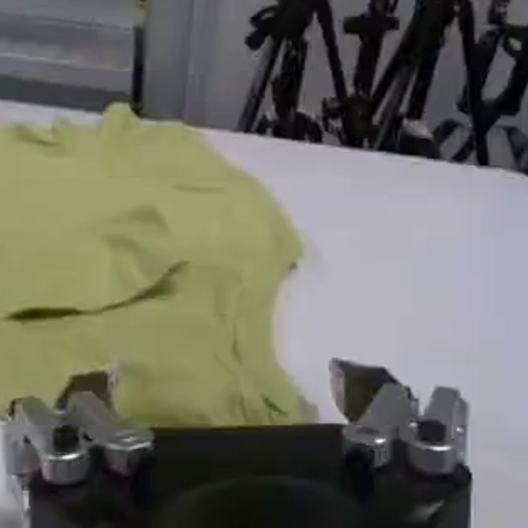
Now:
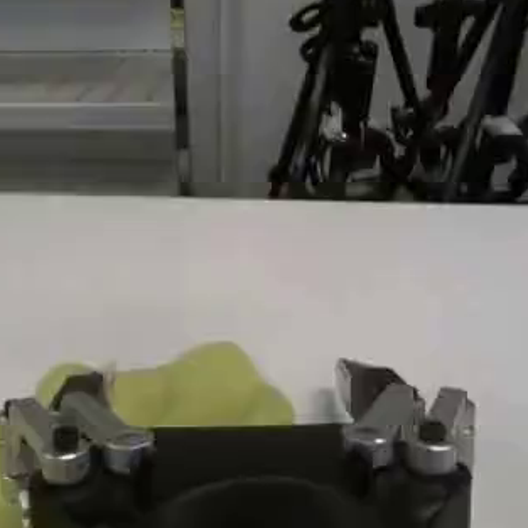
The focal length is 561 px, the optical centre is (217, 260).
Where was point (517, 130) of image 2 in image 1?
[428, 135]
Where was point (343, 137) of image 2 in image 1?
[275, 118]
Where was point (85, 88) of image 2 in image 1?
[66, 50]
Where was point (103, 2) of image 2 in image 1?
out of view
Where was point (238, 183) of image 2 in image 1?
hidden
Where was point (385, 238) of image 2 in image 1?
[235, 151]
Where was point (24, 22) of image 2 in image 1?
out of view
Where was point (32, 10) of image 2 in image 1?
out of view
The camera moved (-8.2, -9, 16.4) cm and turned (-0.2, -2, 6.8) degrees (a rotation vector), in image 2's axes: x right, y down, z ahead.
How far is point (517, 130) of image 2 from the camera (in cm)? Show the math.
Match in image 1: (428, 135)
Lens distortion: small
Without the rotation = (428, 135) rotated by (0.2, 2, -6.8) degrees = (434, 106)
Parallax in x = 434 - 517 = -83 px
Pixels from centre = 434 - 217 = 217 px
Depth = (focal length * move right - pixels from centre * move ahead) / parallax = (561 * (-8.2) - 217 * 16.4) / (-83) = (-4600.2 - 3558.8) / (-83) = -8159 / (-83) = 98.3 cm
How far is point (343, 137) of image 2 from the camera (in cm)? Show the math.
Match in image 1: (275, 118)
Lens distortion: small
Without the rotation = (275, 118) rotated by (0.2, 2, -6.8) degrees = (277, 108)
Parallax in x = 277 - 343 = -66 px
Pixels from centre = 277 - 217 = 60 px
Depth = (focal length * move right - pixels from centre * move ahead) / parallax = (561 * (-8.2) - 60 * 16.4) / (-66) = (-4600.2 - 984) / (-66) = -5584.2 / (-66) = 84.6 cm
